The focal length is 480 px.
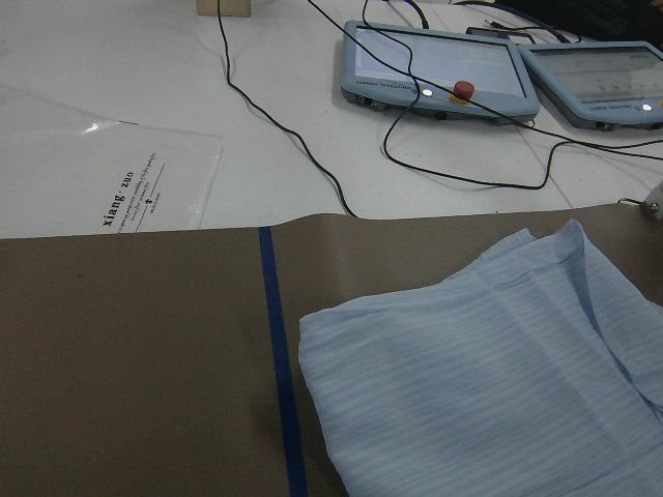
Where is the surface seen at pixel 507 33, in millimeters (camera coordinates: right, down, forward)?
(339, -422, 931)

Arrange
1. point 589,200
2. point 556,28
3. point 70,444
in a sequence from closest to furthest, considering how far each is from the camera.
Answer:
point 70,444 < point 589,200 < point 556,28

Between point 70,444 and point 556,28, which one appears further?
point 556,28

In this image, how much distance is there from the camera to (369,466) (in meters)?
0.265

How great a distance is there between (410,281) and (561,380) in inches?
5.02

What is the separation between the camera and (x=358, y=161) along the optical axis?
63.1 centimetres

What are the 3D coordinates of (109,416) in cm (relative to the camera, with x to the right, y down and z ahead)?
(-13.1, 9.7, 28.3)

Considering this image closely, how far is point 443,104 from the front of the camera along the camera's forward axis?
68.4 centimetres

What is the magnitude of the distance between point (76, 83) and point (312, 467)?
24.72 inches

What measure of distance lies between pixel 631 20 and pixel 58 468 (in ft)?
3.969

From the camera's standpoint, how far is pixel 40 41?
2.378ft

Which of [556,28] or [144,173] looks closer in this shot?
[144,173]

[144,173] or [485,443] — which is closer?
[485,443]

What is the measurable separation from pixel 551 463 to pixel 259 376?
19.2 cm

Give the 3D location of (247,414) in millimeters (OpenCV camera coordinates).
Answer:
(-52, 100, 295)

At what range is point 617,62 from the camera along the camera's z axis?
848mm

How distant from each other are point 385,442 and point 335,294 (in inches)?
4.68

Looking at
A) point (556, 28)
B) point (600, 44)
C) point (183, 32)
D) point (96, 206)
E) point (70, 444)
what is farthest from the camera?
point (556, 28)

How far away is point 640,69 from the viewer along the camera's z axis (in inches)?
33.08

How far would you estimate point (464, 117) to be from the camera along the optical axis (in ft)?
2.348

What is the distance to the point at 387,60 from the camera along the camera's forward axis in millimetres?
747

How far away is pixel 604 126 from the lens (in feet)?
2.416

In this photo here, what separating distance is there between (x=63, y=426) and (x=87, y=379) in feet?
0.096
